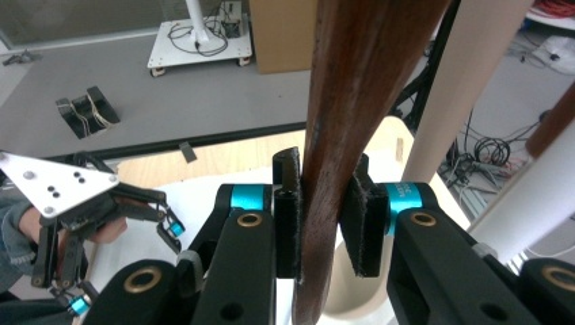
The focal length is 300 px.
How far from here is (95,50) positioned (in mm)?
2178

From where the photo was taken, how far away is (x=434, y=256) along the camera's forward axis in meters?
0.057

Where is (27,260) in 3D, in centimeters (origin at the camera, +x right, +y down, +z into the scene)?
(-31.0, 11.8, 34.8)

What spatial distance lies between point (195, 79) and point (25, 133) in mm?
968

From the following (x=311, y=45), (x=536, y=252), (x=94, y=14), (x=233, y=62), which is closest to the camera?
(x=536, y=252)

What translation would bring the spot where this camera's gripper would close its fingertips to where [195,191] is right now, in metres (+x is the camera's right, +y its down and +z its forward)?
(-0.168, 0.046, 0.398)

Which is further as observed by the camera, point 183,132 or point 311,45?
point 311,45

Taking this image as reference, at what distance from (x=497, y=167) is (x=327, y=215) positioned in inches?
58.39

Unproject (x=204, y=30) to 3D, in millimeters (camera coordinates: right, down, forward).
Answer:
(-566, -886, 1983)

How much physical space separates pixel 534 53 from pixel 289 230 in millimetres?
2530

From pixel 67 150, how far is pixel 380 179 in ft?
5.337

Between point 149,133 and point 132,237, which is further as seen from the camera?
point 149,133

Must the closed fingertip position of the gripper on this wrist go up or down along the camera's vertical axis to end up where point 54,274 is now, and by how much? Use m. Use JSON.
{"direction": "down", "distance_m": 0.103}

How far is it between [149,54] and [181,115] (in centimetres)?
79.2

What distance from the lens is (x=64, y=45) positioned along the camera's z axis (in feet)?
7.417

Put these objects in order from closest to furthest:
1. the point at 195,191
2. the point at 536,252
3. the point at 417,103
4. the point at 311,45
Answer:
the point at 195,191
the point at 536,252
the point at 417,103
the point at 311,45

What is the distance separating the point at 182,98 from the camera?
173.5cm

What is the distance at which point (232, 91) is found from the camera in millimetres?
1751

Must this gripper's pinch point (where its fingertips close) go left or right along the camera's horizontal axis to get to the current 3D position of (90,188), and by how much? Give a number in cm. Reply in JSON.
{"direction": "left", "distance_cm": 18.5}

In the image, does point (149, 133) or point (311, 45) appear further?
point (311, 45)

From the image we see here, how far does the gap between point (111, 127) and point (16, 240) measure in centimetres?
142.8

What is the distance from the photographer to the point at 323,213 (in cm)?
9.3

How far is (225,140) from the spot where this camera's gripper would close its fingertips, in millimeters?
1421

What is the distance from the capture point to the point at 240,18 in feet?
6.608

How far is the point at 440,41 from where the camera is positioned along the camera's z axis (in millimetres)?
1143

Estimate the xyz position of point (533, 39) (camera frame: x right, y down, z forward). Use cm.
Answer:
(169.1, -83.8, 201.5)

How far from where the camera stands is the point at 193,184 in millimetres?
521
